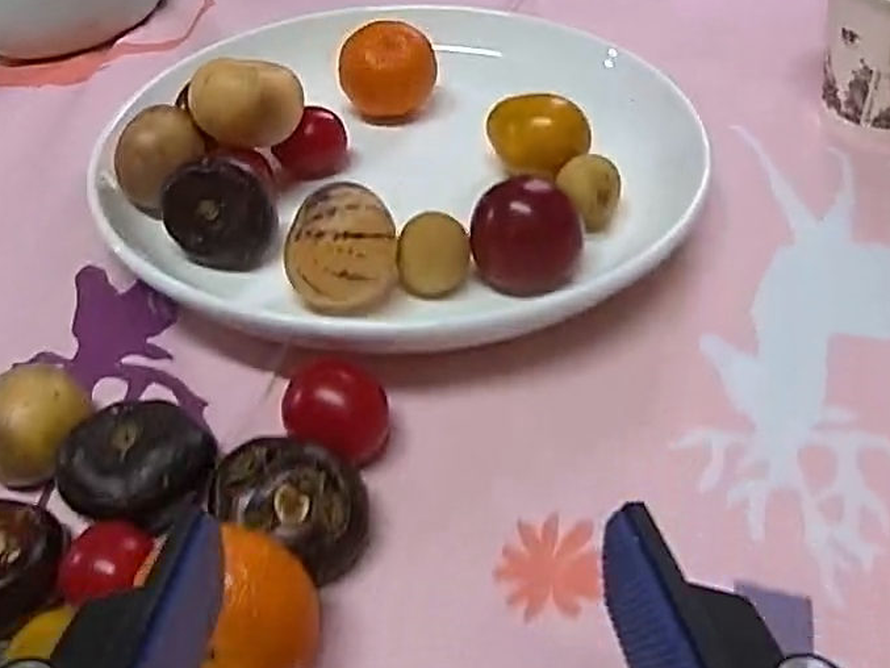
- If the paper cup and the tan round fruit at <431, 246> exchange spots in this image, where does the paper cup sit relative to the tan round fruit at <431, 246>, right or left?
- Left
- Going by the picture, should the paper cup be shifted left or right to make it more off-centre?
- Right
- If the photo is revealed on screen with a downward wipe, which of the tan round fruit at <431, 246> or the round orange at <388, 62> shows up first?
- The round orange
